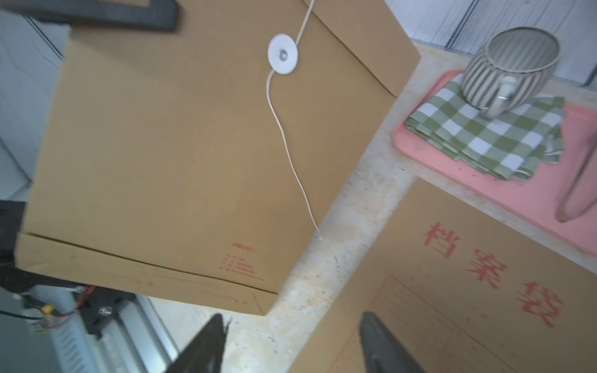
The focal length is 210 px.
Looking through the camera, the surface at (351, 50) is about 0.172 m away.
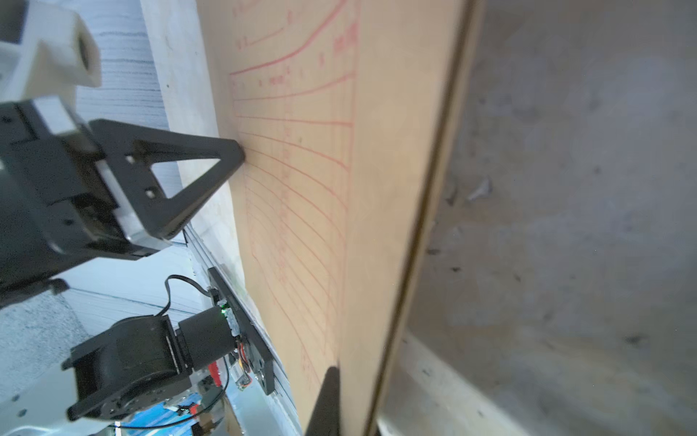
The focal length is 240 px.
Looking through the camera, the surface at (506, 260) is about 0.067 m away.
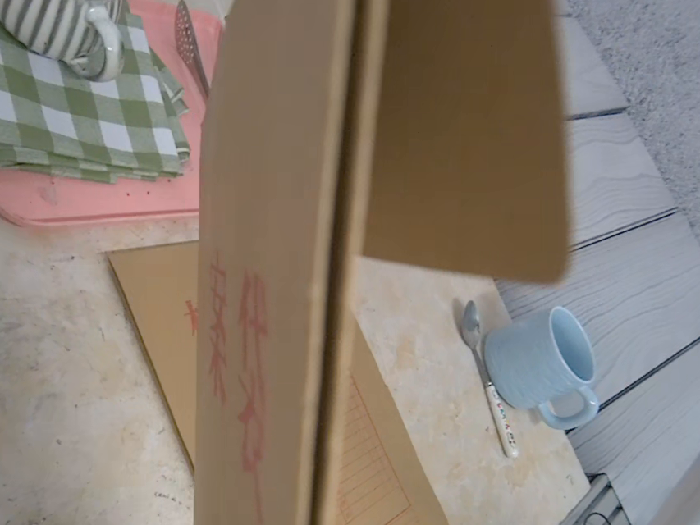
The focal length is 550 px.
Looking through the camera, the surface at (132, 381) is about 0.369 m away.
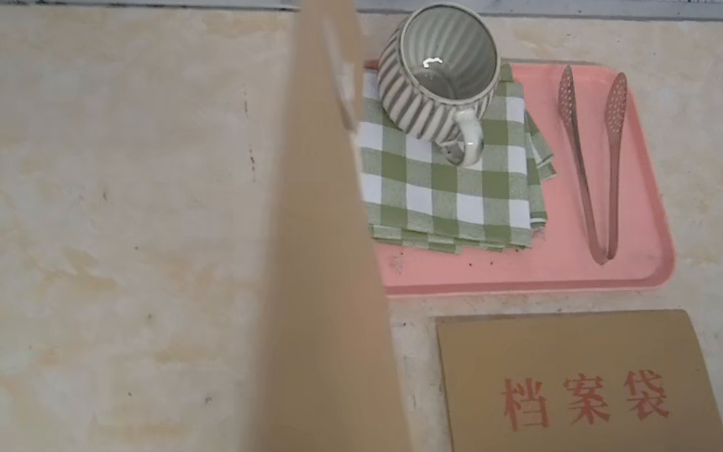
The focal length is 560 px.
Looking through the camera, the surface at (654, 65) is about 0.621 m away.
